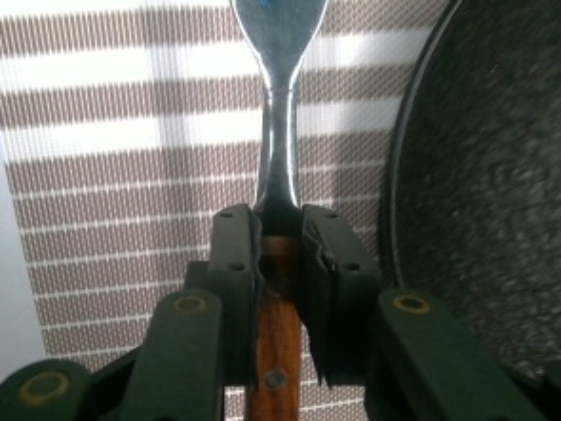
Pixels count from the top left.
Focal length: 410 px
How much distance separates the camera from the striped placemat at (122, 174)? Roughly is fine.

0.14 meters

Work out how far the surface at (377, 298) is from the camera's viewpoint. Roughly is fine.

0.07 meters

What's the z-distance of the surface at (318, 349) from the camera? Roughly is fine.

0.08 meters

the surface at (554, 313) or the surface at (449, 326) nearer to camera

the surface at (449, 326)

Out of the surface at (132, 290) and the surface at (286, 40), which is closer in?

the surface at (286, 40)

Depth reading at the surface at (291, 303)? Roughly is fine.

0.09 meters

